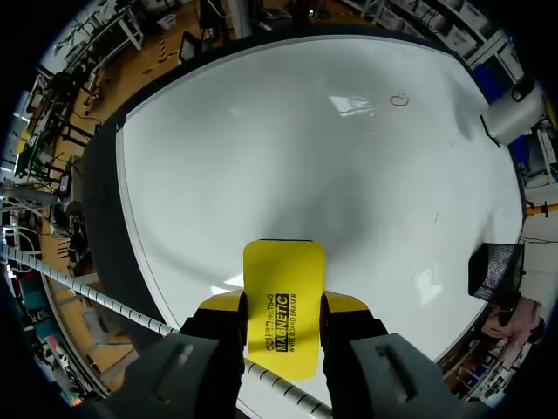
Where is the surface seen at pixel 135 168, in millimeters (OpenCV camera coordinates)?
(-184, -56, 168)

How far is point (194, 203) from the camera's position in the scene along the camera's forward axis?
0.547 ft

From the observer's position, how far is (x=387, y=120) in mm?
175

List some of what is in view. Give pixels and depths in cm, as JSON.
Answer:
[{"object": "yellow eraser", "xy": [283, 262], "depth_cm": 9.8}]

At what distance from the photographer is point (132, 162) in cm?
16.9

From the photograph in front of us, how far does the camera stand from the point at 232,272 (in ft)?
0.53

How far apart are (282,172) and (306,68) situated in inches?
5.85

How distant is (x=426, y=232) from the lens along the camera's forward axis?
167 mm

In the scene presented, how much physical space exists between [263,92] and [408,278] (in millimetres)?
266

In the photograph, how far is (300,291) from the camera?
0.09 m

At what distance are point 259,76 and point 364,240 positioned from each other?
0.726 feet

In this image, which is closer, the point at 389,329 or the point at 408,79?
the point at 389,329

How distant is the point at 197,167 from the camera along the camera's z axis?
0.555 ft

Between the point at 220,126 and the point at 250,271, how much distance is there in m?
0.15

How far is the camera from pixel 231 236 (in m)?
0.17

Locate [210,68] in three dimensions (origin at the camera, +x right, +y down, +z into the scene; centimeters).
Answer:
(-10.0, -19.9, 17.8)
